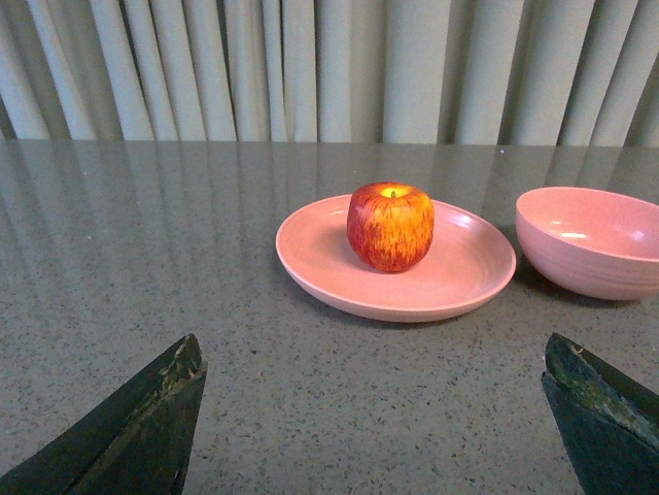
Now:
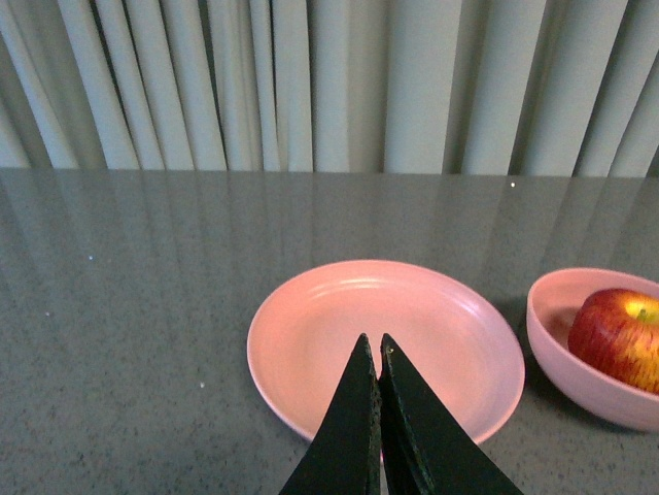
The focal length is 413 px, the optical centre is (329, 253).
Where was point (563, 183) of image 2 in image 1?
[549, 150]
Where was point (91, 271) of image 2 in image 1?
[122, 210]
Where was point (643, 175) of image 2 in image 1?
[620, 145]
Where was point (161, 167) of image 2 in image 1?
[175, 138]
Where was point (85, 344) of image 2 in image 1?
[127, 257]
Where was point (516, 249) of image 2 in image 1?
[506, 195]
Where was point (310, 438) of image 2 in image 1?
[337, 296]
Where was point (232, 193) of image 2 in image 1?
[244, 157]
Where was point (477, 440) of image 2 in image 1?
[472, 300]
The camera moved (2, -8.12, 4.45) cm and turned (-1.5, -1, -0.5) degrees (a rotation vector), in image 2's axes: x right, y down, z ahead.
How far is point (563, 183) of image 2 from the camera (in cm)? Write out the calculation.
In image 1: (549, 150)
Lens distortion: small
Without the rotation = (549, 150) rotated by (1.5, 1, 0.5) degrees = (561, 139)
Disparity in y = 139 - 183 = -44 px
Pixels from centre = 139 - 253 = -114 px
Depth = (focal length × move down - pixels from centre × move ahead) / disparity = (413 × (-8.12) - (-114) × 4.45) / (-44) = (-3353.56 - (-507.3)) / (-44) = -2846.26 / (-44) = 64.7 cm
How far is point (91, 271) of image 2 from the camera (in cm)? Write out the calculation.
In image 1: (122, 210)
Lens distortion: small
Without the rotation = (122, 210) rotated by (1.5, 1, 0.5) degrees = (131, 198)
Disparity in y = 198 - 271 = -73 px
Pixels from centre = 198 - 253 = -55 px
Depth = (focal length × move down - pixels from centre × move ahead) / disparity = (413 × (-8.12) - (-55) × 4.45) / (-73) = (-3353.56 - (-244.75)) / (-73) = -3108.81 / (-73) = 42.6 cm
